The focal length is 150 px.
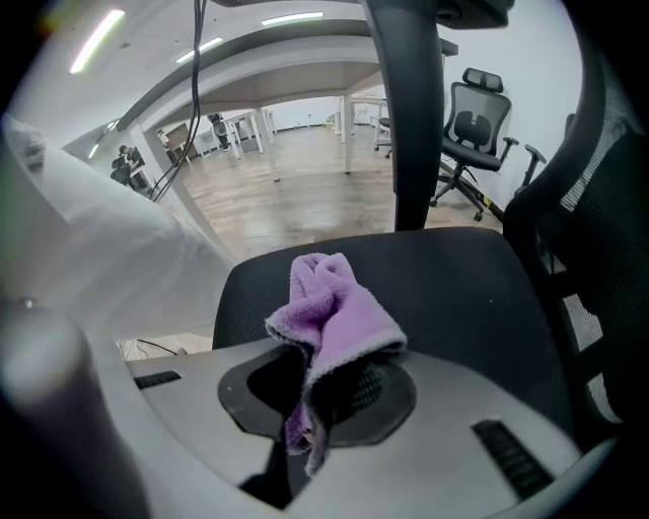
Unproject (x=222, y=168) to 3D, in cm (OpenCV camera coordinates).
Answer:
(-166.1, -143.5, 201.4)

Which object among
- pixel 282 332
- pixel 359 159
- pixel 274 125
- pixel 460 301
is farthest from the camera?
pixel 274 125

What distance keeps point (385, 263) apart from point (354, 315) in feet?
0.242

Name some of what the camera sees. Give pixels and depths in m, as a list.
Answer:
- seat (446,295): 0.120 m
- purple cloth (330,303): 0.096 m

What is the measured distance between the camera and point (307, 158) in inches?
67.77

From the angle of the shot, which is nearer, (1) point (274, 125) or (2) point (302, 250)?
(2) point (302, 250)

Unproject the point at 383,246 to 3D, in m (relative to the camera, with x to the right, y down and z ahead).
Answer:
(0.060, -0.010, 0.150)

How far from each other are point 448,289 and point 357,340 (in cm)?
11.4

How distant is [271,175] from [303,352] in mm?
1781

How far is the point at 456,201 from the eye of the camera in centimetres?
101.9

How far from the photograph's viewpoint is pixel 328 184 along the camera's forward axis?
123.8cm

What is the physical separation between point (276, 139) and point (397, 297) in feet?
12.978

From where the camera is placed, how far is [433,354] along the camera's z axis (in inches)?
3.74

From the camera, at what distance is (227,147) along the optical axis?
10.036 feet

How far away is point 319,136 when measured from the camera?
101.24 inches

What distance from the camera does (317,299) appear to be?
3.71 inches

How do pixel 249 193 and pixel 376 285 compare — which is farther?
pixel 249 193

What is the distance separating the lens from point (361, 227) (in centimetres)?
88.8
